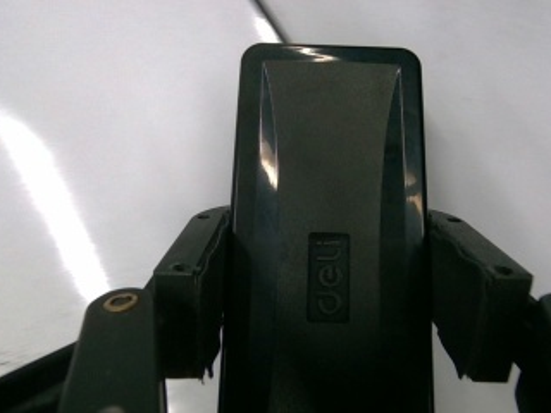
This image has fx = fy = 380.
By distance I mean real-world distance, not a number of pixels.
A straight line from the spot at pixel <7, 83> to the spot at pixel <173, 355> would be 0.120 metres long.
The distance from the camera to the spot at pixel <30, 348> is 0.114 metres.
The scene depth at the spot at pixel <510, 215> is 0.129 metres.
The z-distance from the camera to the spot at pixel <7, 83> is 0.131 metres.
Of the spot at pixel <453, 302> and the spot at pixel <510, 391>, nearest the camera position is the spot at pixel <453, 302>.
